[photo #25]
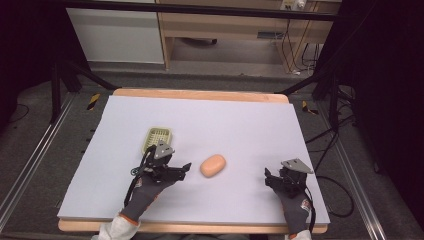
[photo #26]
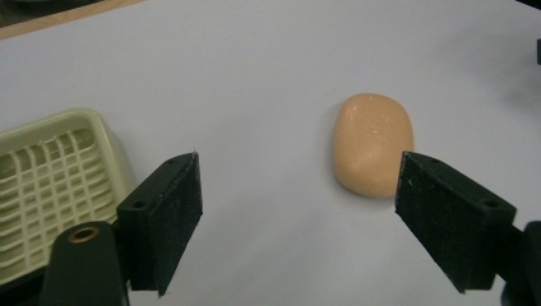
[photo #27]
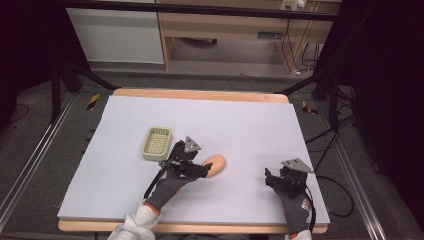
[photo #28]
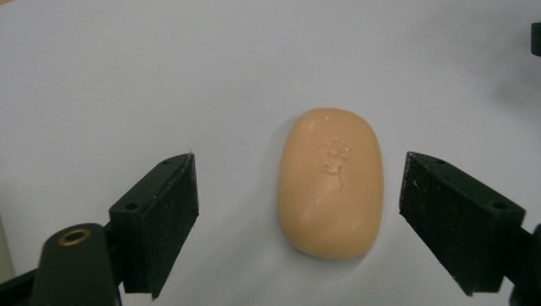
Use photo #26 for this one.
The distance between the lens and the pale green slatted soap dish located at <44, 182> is 17.7cm.
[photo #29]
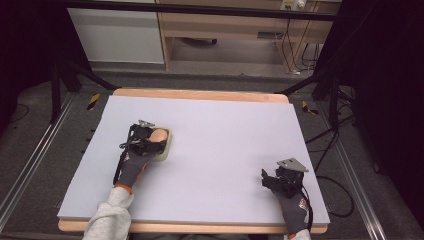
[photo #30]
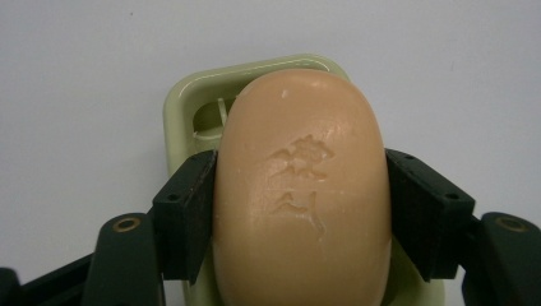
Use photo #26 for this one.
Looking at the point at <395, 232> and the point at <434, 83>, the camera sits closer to the point at <395, 232>.
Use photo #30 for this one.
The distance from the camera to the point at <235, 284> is 7.0cm.
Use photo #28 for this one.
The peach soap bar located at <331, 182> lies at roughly 14.1cm from the camera.
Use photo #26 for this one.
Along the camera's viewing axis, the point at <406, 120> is 20.3cm out.
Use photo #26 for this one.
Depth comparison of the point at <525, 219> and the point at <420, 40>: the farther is the point at <420, 40>.
